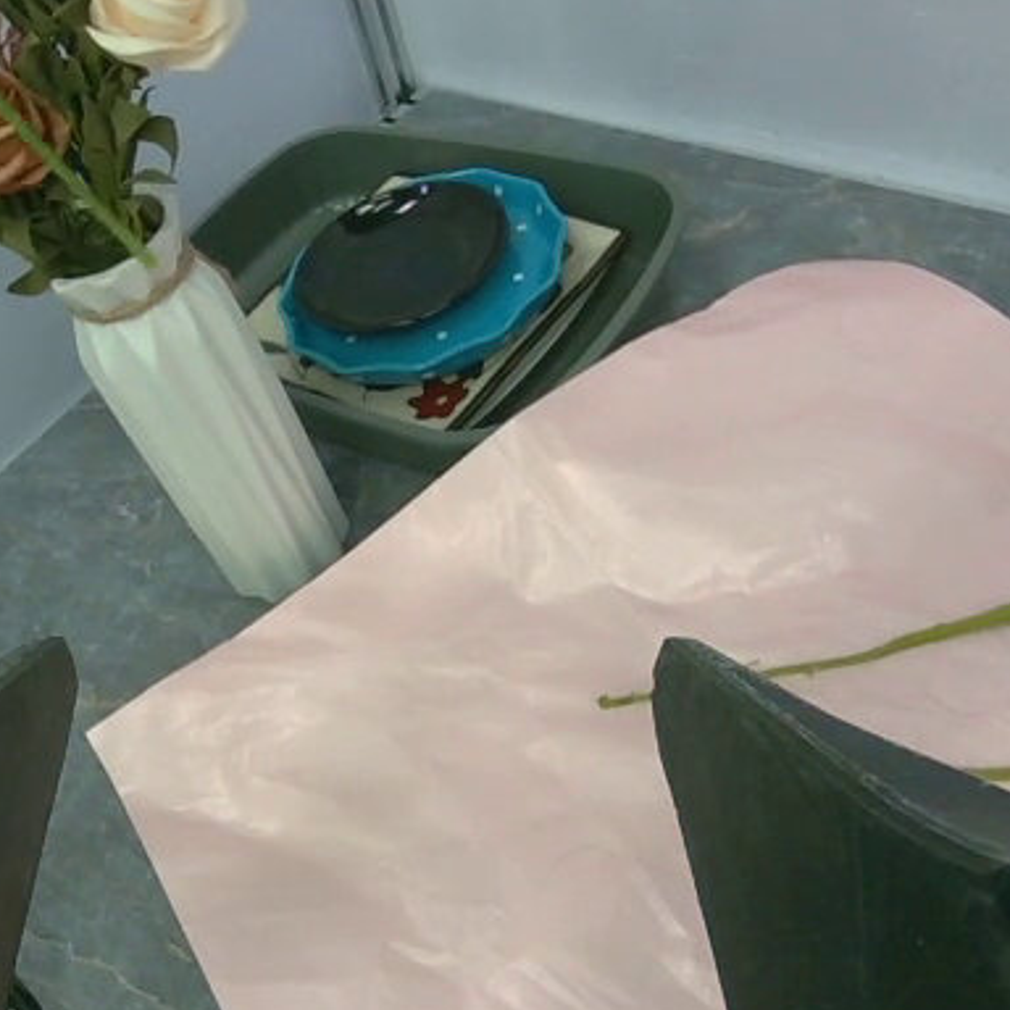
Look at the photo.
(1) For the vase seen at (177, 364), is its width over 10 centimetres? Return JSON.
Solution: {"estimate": false}
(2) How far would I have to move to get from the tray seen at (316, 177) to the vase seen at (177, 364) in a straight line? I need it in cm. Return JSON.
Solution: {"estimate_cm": 39.8}
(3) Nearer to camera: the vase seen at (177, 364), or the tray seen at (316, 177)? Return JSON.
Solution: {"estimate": "vase"}
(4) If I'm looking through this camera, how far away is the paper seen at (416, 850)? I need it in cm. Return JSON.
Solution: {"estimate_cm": 48.9}
